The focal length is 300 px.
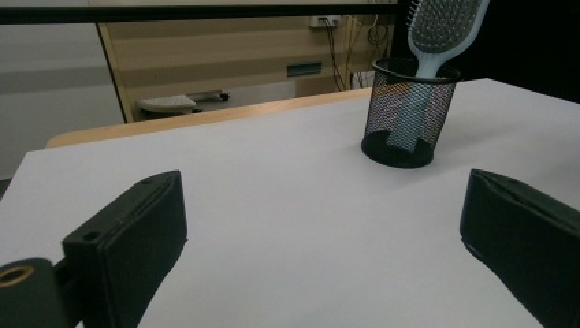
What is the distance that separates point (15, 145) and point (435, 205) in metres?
1.471

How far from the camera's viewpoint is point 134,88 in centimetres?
128.5

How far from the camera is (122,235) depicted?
61mm

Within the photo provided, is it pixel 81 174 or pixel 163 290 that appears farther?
pixel 81 174

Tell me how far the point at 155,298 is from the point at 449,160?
31.9 cm

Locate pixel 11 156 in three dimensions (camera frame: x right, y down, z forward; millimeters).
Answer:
(-1081, -30, 1143)

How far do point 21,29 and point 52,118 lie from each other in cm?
31.5

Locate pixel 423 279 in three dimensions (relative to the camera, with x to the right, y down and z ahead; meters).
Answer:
(0.090, 0.078, 0.200)

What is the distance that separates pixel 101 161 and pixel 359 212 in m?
0.273

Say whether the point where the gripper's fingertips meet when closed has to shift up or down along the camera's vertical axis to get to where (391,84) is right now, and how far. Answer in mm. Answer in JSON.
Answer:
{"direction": "up", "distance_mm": 85}

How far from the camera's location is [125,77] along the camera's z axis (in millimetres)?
1244

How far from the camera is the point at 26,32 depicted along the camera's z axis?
1.012m

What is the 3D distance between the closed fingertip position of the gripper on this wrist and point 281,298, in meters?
0.107

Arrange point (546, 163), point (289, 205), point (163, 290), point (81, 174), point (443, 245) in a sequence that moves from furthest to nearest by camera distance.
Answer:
point (546, 163) → point (81, 174) → point (289, 205) → point (443, 245) → point (163, 290)

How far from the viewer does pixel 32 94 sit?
1089 mm

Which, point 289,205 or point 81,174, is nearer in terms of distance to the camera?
point 289,205

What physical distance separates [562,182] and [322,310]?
0.981 feet

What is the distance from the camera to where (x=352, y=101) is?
0.493 metres

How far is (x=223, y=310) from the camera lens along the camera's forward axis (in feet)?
0.587

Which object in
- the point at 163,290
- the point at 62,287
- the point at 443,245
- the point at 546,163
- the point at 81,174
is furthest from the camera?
the point at 546,163

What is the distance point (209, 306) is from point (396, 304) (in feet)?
0.378

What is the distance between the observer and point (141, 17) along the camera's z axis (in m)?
0.902

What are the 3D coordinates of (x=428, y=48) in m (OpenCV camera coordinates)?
(0.144, -0.120, 0.307)

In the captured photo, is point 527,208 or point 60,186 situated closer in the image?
point 527,208

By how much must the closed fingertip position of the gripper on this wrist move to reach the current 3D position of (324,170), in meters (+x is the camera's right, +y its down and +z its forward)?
(0.027, -0.001, 0.202)

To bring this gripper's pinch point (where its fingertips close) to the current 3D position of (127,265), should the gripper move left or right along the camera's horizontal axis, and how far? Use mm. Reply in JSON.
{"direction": "left", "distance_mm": 44}

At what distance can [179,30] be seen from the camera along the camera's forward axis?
4.072ft
